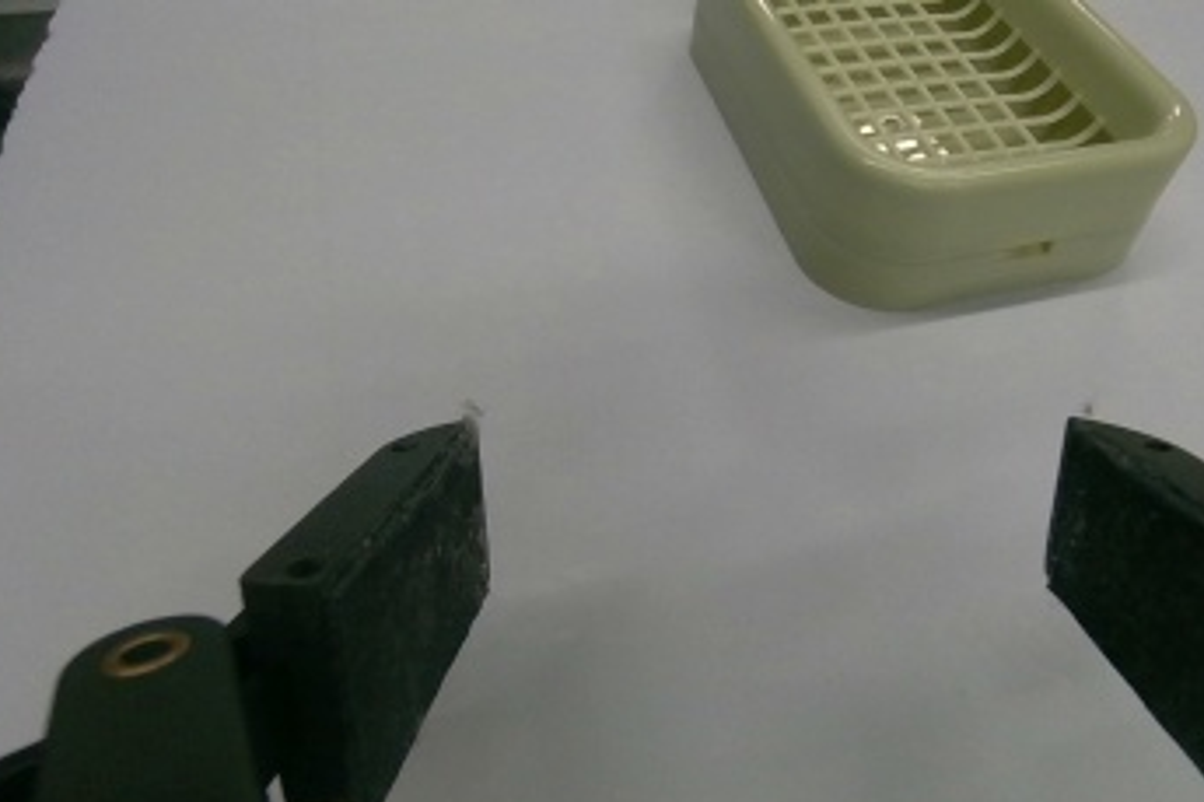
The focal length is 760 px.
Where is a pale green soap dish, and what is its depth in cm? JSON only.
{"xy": [964, 134], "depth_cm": 18.4}
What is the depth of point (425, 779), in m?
0.111
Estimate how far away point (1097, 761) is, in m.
0.117
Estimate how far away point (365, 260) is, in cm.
17.1
